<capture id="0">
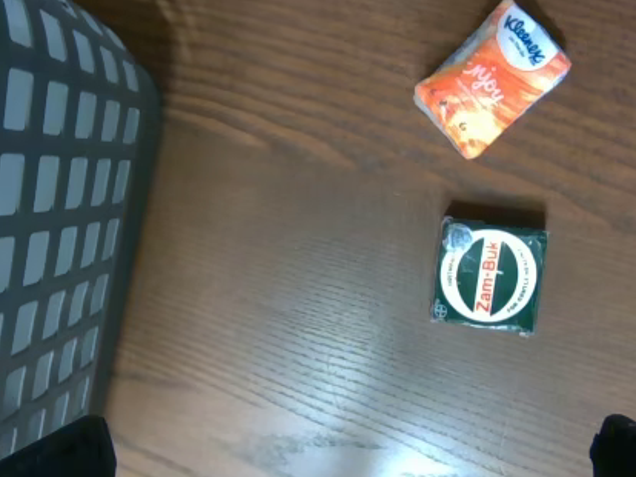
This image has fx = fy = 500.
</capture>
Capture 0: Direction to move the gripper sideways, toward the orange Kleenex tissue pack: right.
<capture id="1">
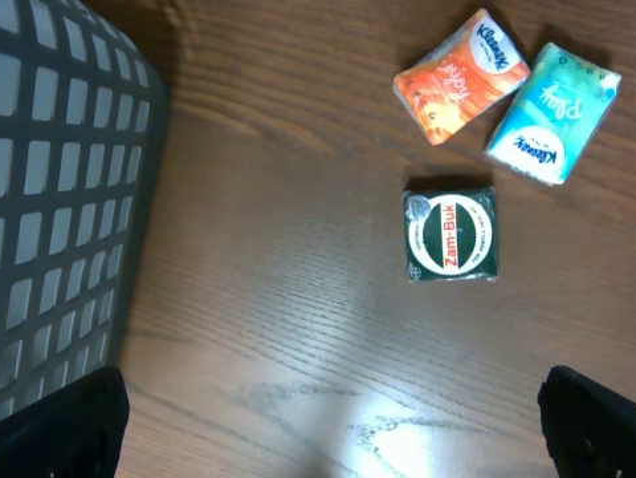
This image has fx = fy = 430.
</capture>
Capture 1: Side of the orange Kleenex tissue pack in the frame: right.
